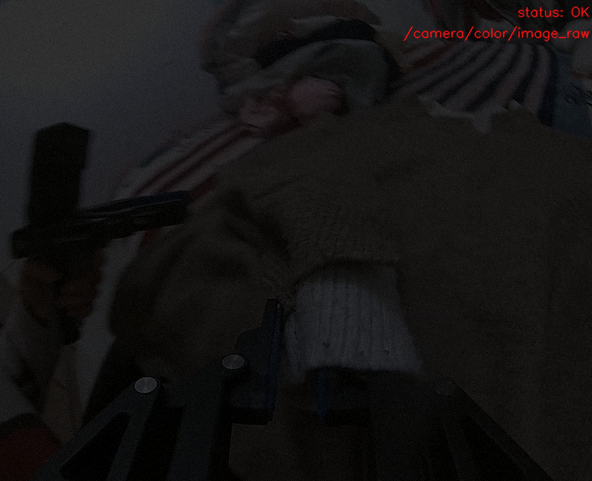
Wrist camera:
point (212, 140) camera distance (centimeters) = 70
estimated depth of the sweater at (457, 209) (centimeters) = 17
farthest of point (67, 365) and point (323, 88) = point (67, 365)
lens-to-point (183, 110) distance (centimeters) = 209
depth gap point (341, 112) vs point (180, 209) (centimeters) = 28
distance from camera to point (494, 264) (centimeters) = 12
